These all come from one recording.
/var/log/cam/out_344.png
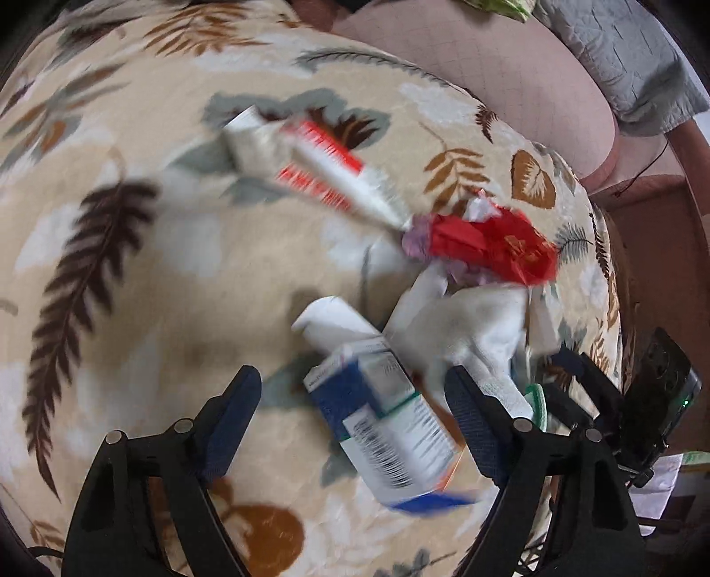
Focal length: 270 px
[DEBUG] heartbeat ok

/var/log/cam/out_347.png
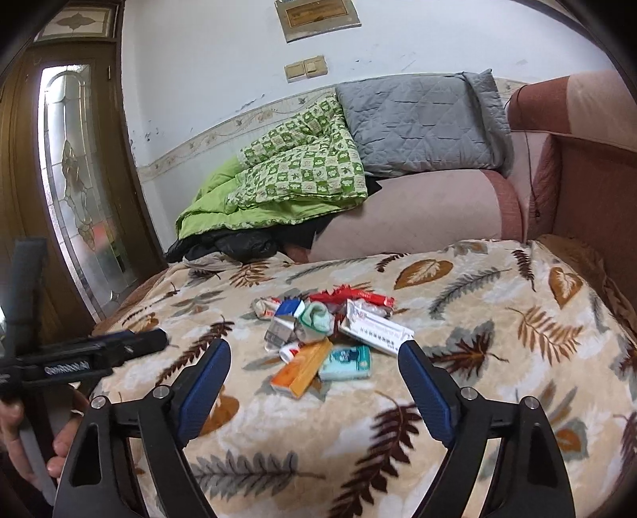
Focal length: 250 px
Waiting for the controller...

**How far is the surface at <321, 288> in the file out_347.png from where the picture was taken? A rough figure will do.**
57 cm.

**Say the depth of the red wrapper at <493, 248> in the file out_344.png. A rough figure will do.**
15 cm.

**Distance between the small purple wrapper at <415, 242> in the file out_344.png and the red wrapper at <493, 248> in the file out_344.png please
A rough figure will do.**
5 cm.

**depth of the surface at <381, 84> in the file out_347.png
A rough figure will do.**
61 cm.

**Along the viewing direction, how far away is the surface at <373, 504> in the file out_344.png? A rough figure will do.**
15 cm.

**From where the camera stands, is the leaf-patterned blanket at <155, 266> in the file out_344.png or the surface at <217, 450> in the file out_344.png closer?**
The surface at <217, 450> in the file out_344.png.

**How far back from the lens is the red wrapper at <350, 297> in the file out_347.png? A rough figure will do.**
41 cm.

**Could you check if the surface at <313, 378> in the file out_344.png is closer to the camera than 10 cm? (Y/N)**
N.

